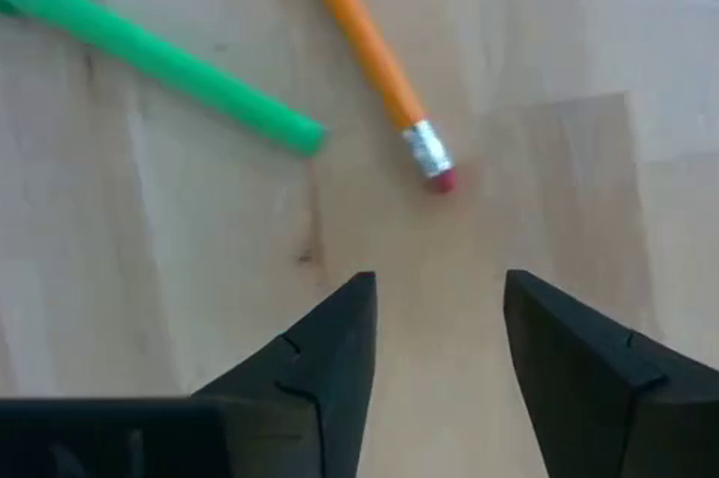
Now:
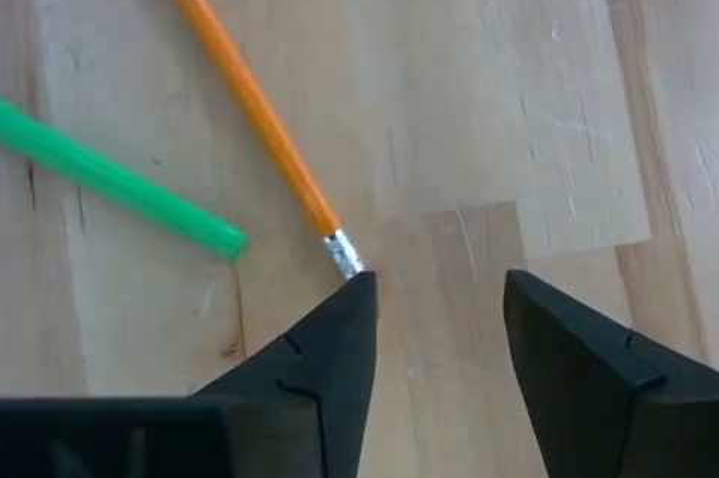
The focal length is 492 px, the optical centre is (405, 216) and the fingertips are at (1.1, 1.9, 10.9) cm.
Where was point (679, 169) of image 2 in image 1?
out of view
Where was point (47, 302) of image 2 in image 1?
[115, 205]
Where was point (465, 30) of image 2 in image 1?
out of view
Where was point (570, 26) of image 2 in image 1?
out of view
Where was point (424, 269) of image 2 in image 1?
[520, 169]
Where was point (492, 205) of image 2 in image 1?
[600, 97]
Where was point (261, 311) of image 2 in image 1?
[338, 213]
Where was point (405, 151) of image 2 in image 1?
[501, 33]
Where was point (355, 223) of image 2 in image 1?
[444, 115]
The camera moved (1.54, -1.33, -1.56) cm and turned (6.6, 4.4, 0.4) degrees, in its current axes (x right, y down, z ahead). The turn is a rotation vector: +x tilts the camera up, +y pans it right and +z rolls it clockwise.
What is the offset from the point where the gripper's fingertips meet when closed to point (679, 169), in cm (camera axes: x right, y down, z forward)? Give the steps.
Match in image 1: out of view, so can't triangulate
Depth ~ 16.2 cm
Right of the camera = (x - centre x) * depth / focal length = (679 - 405) * 16.2 / 492 = 9.0 cm
Down from the camera = (y - centre y) * depth / focal length = (169 - 216) * 16.2 / 492 = -1.5 cm
From the fingertips = (right, down, depth) - fingertips = (9.0, -1.5, 16.2) - (1.1, 1.9, 10.9) = (7.9, -3.4, 5.3) cm
If I closed now, would that point be between the fingertips? no
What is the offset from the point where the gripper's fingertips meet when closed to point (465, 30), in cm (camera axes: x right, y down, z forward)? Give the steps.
Match in image 1: out of view, so can't triangulate
Depth ~ 15.7 cm
Right of the camera = (x - centre x) * depth / focal length = (465 - 405) * 15.7 / 492 = 1.9 cm
Down from the camera = (y - centre y) * depth / focal length = (30 - 216) * 15.7 / 492 = -5.9 cm
From the fingertips = (right, down, depth) - fingertips = (1.9, -5.9, 15.7) - (1.1, 1.9, 10.9) = (0.8, -7.8, 4.8) cm
If I closed now, would that point be between the fingertips? no
